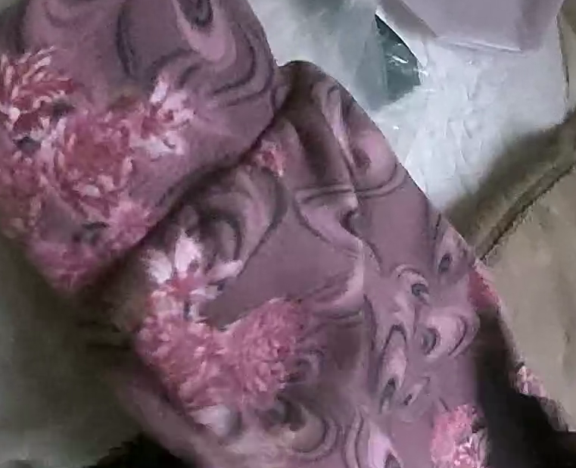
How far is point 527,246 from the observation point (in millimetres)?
193

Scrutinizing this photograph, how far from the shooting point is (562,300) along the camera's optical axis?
213 millimetres

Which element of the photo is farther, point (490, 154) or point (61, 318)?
point (490, 154)

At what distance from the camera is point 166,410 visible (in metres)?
0.075

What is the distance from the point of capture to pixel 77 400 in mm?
92

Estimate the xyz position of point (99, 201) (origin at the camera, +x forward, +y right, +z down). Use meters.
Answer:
(0.079, -0.034, -0.006)

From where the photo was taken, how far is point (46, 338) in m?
0.089

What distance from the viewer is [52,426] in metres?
0.088

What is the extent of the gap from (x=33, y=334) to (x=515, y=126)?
0.209 m

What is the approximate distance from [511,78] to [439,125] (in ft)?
0.240

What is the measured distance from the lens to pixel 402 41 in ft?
0.519

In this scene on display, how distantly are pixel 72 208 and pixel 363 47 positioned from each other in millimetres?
110

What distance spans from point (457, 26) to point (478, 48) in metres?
0.018

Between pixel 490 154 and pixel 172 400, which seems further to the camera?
pixel 490 154

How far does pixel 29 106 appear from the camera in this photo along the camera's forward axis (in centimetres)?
7.3

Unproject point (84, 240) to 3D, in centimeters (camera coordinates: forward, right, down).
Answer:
(7.8, -3.7, 0.1)

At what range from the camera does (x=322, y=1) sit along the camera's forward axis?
0.137m

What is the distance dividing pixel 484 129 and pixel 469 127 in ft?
0.038

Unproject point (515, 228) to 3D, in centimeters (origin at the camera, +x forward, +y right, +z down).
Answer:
(18.6, 9.8, -0.3)

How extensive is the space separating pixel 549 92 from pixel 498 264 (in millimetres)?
123
